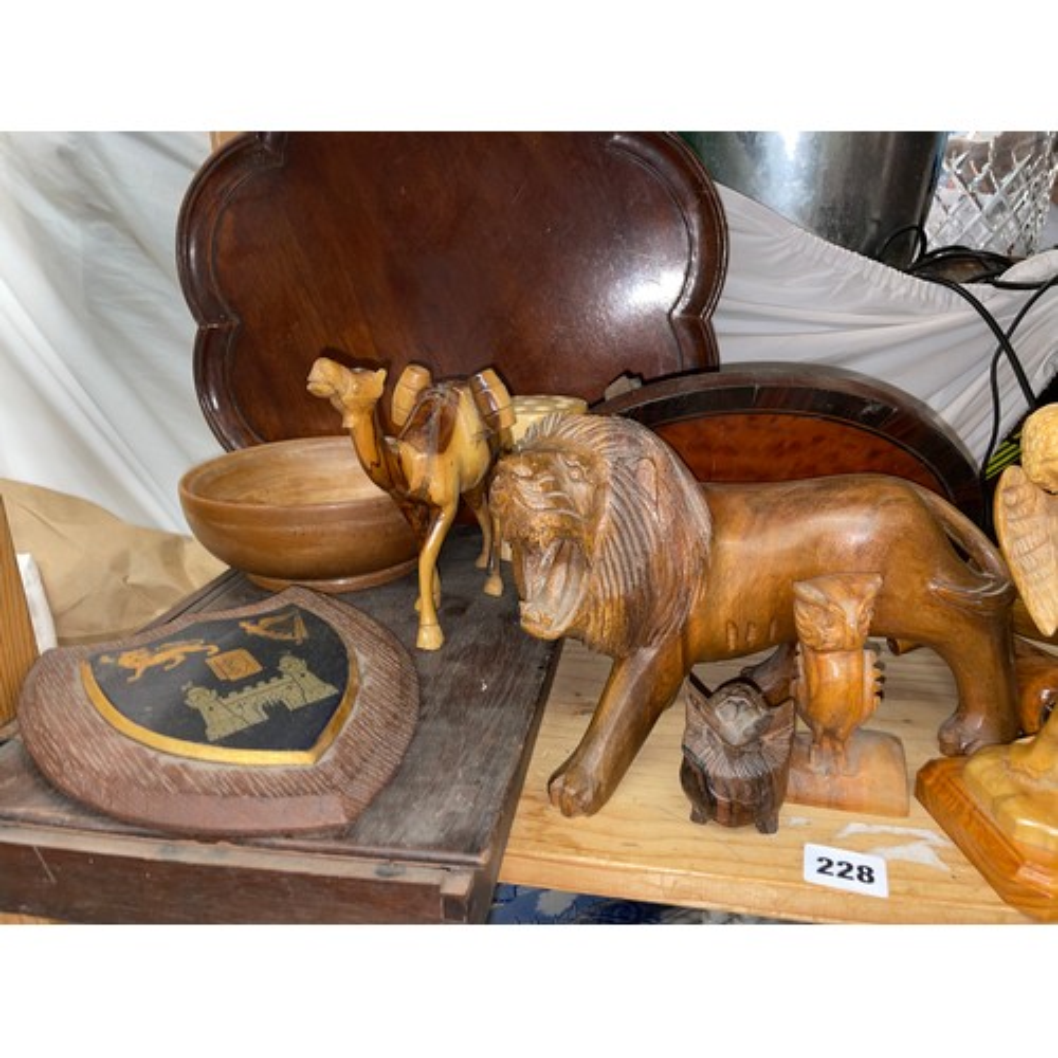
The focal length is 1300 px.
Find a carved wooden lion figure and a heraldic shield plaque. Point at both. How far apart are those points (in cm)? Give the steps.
Carved wooden lion figure: at (733, 576), depth ≈ 76.4 cm
Heraldic shield plaque: at (227, 720), depth ≈ 74.3 cm
Offset across the image ≈ 30.3 cm
Depth offset = 76.4 - 74.3 = 2.1 cm
Distance = √(offset across the image² + depth offset²) = √(30.3² + 2.1²) = 30.4 cm
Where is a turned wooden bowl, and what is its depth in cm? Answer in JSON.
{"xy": [299, 517], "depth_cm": 89.2}
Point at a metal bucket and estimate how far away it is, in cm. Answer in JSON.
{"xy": [834, 183], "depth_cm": 113.2}
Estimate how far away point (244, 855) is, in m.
0.70
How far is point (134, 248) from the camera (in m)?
1.22
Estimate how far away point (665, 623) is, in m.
0.76
